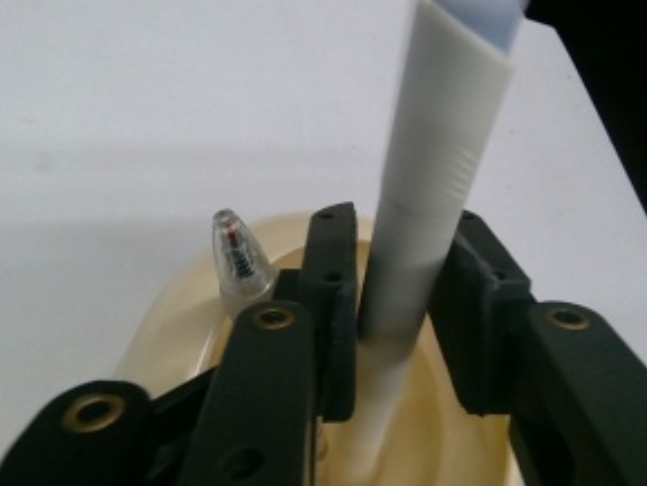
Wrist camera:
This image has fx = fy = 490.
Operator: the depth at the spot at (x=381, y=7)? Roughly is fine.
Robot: The camera is 33 cm from the spot at (x=381, y=7).
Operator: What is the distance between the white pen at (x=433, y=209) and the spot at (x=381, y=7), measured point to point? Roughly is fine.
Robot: Somewhere around 30 cm.
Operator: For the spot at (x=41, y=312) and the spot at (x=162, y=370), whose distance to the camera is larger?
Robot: The more distant is the spot at (x=41, y=312).
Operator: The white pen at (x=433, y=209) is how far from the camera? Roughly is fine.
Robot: 8 cm from the camera.
